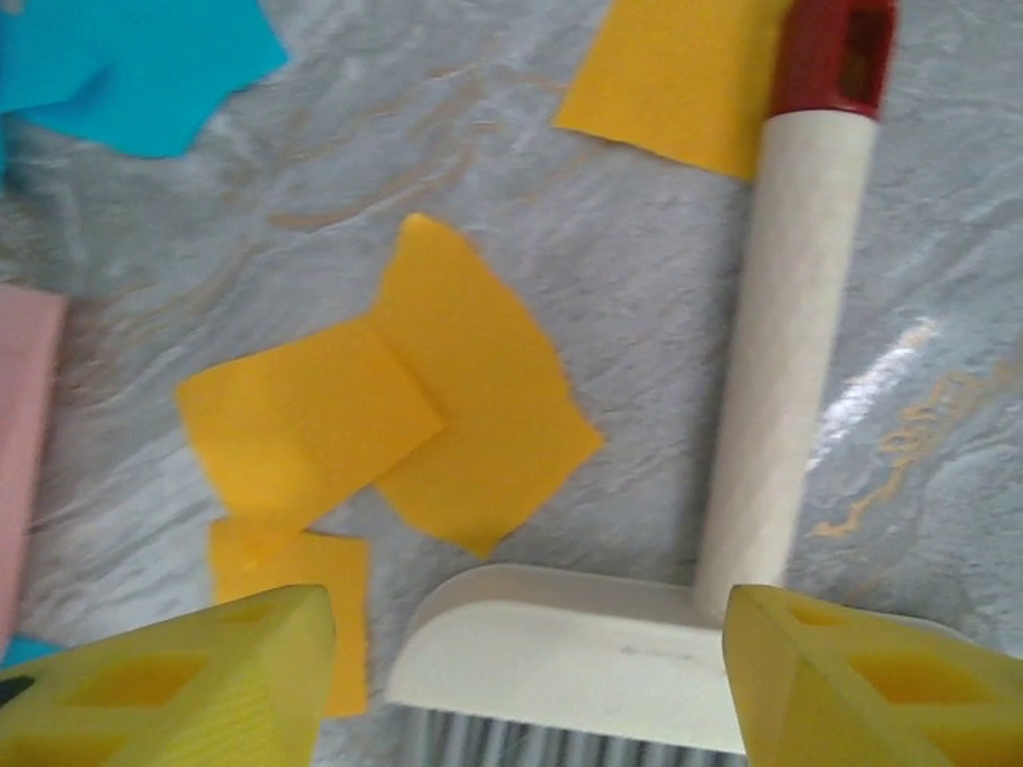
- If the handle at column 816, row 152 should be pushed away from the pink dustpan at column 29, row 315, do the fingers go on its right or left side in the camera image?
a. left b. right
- a. left
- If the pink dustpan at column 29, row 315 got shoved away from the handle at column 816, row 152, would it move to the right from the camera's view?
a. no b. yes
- a. no
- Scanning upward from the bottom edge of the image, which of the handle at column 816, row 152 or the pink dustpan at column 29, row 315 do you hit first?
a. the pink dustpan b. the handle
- a. the pink dustpan
